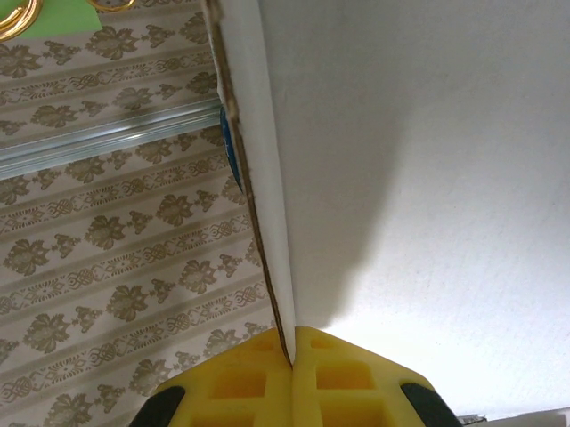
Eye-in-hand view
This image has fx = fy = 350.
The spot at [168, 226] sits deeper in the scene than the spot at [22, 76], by 188 mm.
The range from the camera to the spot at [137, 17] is 481 mm.
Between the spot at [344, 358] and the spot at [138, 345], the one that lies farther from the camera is the spot at [138, 345].
